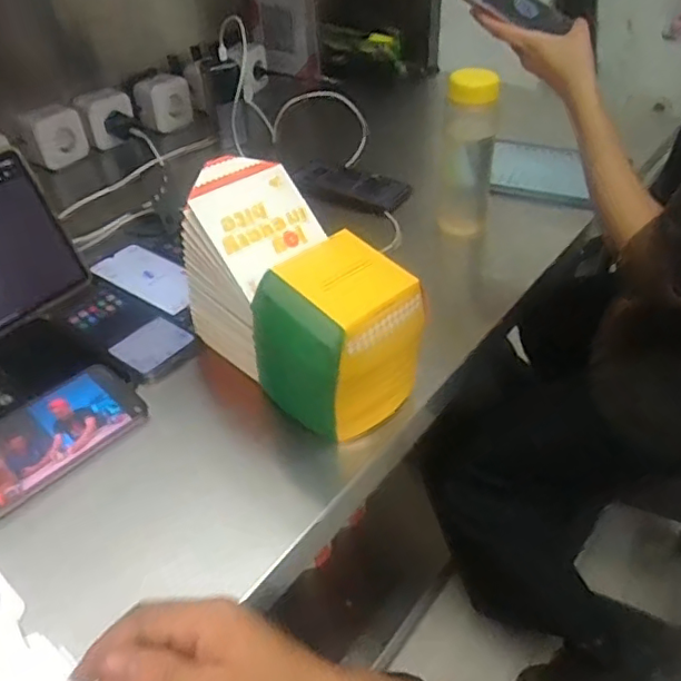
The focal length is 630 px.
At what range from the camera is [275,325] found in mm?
532

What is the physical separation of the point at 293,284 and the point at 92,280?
0.345 metres

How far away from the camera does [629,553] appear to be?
1.444m

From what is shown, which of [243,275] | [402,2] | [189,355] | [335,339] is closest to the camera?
[335,339]

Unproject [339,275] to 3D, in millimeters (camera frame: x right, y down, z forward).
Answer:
(0, -52, 509)

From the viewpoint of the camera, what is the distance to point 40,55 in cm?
130.3

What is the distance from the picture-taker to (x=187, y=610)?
36.0 centimetres

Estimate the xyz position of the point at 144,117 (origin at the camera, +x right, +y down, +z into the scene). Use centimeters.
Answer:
(-33.2, -37.7, 107.1)

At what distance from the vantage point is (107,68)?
1.168 m

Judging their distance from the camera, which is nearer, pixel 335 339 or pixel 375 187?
pixel 335 339

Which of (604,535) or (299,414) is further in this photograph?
(604,535)

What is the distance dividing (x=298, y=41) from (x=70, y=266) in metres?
0.659

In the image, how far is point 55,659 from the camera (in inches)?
16.55

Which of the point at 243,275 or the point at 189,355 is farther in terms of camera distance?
the point at 189,355

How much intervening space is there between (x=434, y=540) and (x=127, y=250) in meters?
0.713

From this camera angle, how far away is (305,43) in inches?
44.60

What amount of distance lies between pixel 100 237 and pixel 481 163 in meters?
0.488

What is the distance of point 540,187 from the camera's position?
87.4 cm

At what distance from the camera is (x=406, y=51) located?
1.274 metres

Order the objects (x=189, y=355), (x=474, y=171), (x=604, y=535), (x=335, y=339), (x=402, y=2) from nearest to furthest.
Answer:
1. (x=335, y=339)
2. (x=189, y=355)
3. (x=474, y=171)
4. (x=402, y=2)
5. (x=604, y=535)

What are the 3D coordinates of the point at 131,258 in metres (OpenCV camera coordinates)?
(-0.254, -0.099, 0.772)

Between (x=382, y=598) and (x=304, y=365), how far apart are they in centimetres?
72.0

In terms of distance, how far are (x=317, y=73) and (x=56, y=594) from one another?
1.043m
